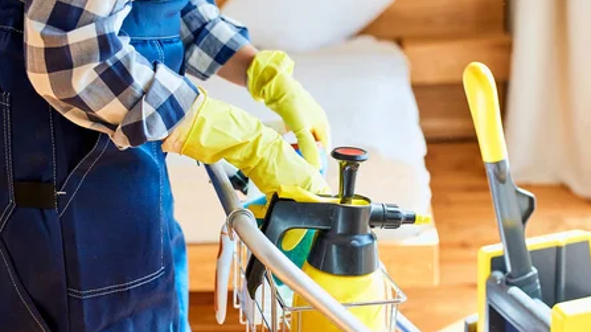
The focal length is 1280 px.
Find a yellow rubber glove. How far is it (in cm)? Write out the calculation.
Pixel: (243, 148)
Edges: (184, 119), (329, 191)
Span in pixels = sqrt((329 - 184)^2 + (191 - 119)^2) = 162 px
Real span: about 18.4 cm
Depth = focal length * real span / span in pixels = 1280 * 18.4 / 162 = 145.4 cm
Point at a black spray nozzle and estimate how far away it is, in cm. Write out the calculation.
Pixel: (333, 225)
Edges: (247, 262), (426, 216)
Span in pixels = sqrt((426 - 247)^2 + (262 - 216)^2) = 185 px
Real span: about 19.8 cm
Depth = focal length * real span / span in pixels = 1280 * 19.8 / 185 = 137.0 cm
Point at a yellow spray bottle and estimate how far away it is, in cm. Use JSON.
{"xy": [345, 279], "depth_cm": 138.1}
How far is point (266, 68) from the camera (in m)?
1.73
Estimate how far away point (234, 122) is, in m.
1.45
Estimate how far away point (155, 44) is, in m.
1.54
